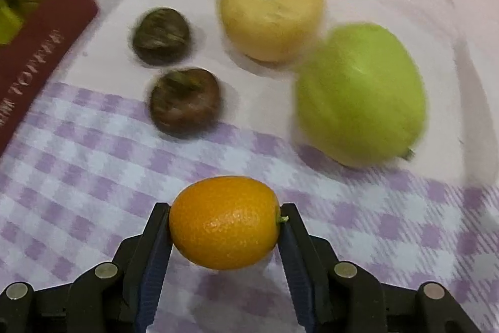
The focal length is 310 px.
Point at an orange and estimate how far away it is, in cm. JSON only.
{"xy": [224, 221], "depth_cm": 9.9}
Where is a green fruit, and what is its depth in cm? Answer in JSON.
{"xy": [360, 99], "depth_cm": 11.0}
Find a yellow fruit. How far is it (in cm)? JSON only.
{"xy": [269, 1], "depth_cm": 16.0}
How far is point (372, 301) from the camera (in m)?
0.062
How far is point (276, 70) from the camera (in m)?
0.189
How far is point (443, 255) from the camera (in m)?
0.124
